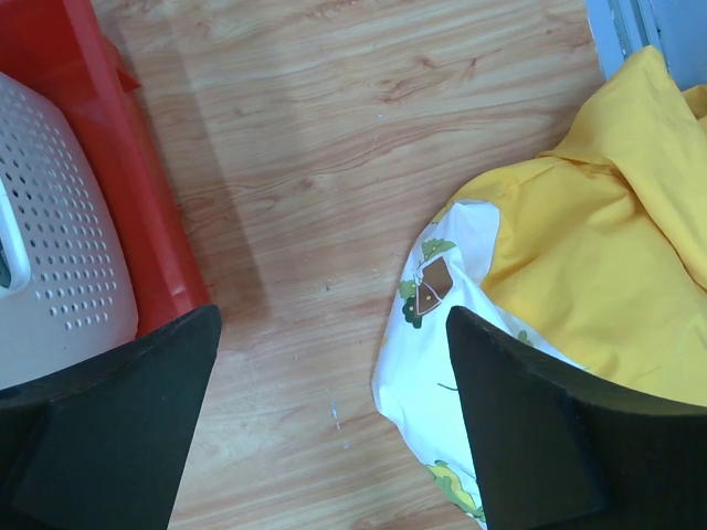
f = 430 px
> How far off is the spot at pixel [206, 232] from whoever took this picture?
Approximately 0.362 m.
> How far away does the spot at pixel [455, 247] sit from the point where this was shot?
Estimated at 0.303 m.
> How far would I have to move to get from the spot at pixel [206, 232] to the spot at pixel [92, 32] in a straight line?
That's roughly 0.158 m.
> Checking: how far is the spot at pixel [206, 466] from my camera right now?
Its depth is about 0.367 m.
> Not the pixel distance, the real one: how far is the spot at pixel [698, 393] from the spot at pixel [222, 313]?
About 0.346 m apart.
